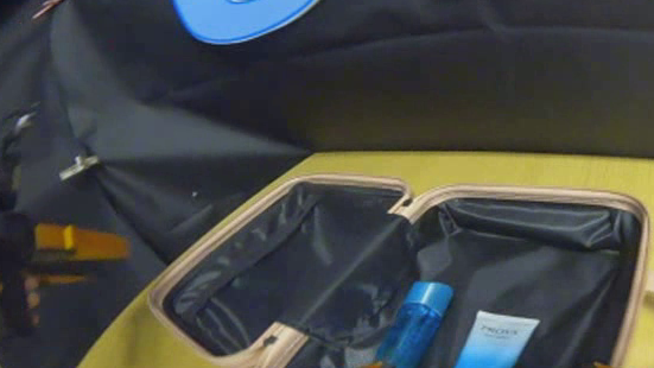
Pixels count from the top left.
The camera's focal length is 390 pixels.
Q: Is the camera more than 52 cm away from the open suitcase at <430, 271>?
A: No
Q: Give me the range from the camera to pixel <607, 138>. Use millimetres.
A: ~372 mm
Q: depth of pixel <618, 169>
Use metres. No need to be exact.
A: ~0.37 m
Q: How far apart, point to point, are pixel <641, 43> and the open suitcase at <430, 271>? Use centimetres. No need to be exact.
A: ~35 cm
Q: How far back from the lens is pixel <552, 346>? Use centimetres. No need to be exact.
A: ~22 cm
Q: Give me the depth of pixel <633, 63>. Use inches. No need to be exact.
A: ~11 in
